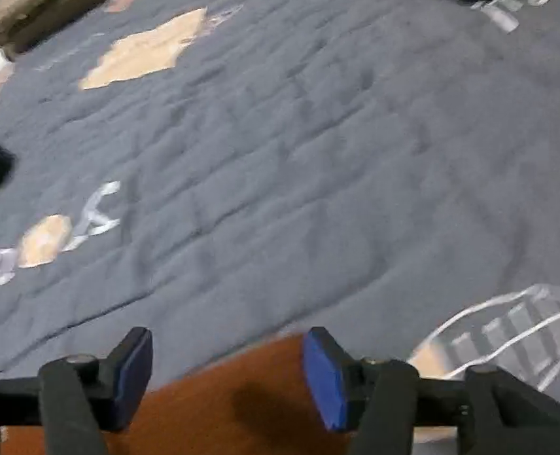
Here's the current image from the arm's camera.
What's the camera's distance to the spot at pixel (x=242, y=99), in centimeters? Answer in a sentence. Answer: The camera is separated from the spot at pixel (x=242, y=99) by 42.5 centimeters.
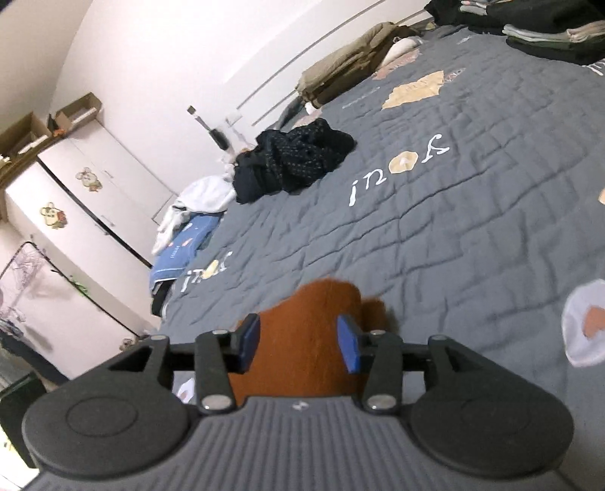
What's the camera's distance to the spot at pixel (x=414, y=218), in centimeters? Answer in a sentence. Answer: The camera is separated from the spot at pixel (x=414, y=218) by 33.5 centimeters.
